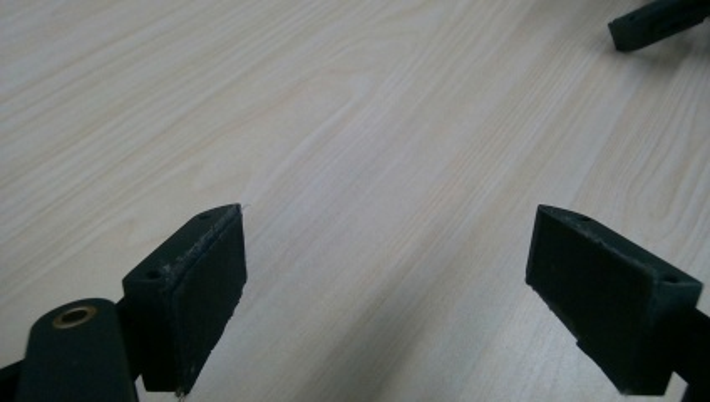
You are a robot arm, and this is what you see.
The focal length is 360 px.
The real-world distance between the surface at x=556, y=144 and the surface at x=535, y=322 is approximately 9.8 cm.
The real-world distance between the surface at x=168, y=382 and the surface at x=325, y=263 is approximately 9.5 cm.
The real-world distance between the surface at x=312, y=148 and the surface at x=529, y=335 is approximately 13.1 cm.
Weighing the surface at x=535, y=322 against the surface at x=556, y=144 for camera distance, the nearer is the surface at x=535, y=322.
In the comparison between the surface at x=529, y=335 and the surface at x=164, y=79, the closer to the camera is the surface at x=529, y=335.
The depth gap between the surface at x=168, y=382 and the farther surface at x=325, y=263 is 9.2 cm.
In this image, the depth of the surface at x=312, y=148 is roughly 18.7 cm.
